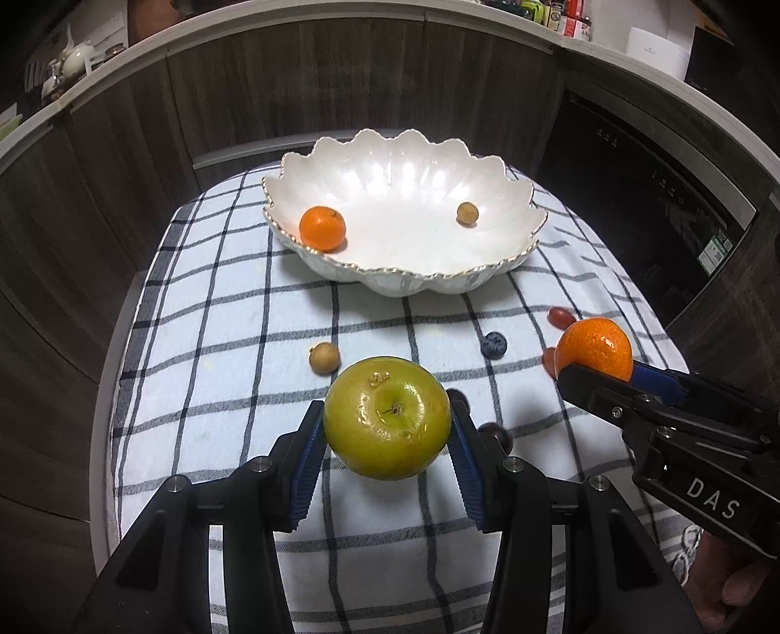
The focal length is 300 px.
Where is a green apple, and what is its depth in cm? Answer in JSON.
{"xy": [385, 419], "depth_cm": 9.3}
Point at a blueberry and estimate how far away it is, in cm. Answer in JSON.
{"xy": [494, 344], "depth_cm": 22.8}
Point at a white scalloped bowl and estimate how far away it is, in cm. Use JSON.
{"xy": [399, 190], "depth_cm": 35.8}
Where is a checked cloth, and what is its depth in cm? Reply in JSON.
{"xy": [231, 313], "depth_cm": 24.3}
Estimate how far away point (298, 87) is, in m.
0.490
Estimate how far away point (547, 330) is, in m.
0.253
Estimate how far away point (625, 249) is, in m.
0.510
